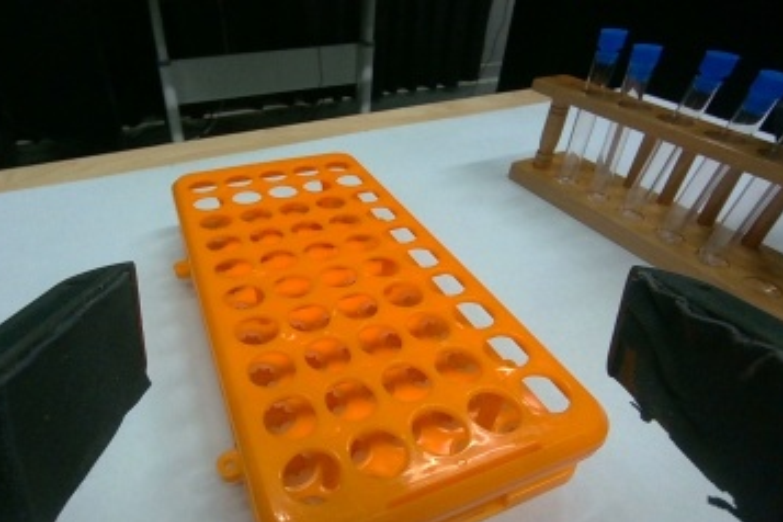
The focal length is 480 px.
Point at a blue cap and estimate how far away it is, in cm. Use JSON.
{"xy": [770, 84], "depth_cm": 25.5}
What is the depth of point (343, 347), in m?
0.190
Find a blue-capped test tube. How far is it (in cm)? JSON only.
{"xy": [613, 36], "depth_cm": 32.1}
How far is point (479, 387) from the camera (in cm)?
17.5
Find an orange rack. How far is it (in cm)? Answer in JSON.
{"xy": [413, 420], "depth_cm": 16.3}
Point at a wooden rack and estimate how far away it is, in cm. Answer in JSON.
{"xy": [755, 277], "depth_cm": 28.7}
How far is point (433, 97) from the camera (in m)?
2.526
